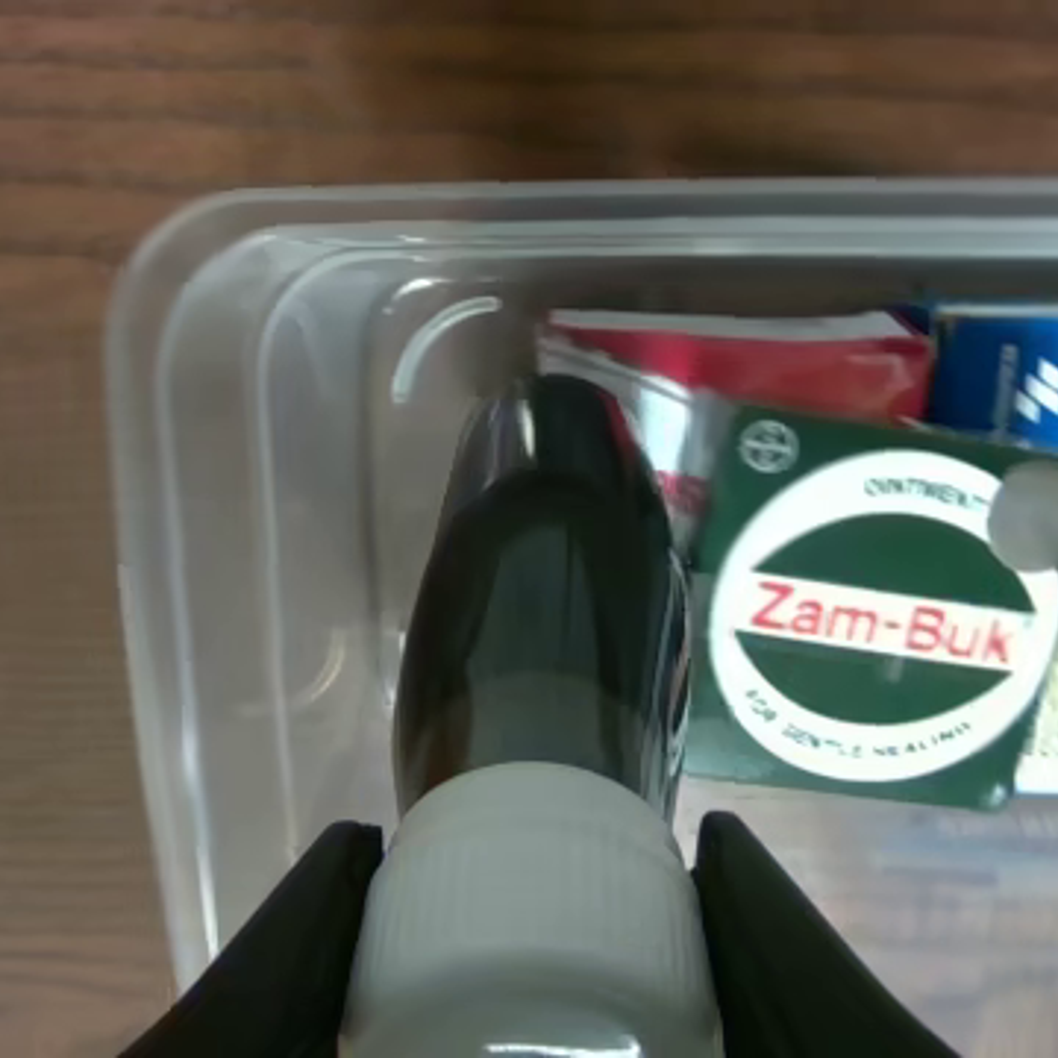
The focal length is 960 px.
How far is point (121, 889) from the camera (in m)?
0.251
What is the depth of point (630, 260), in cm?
20.1
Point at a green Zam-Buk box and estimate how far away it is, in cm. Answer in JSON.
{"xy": [921, 665], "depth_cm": 15.5}
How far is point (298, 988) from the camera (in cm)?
6.5
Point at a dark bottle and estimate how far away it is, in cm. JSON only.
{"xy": [548, 630], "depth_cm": 10.5}
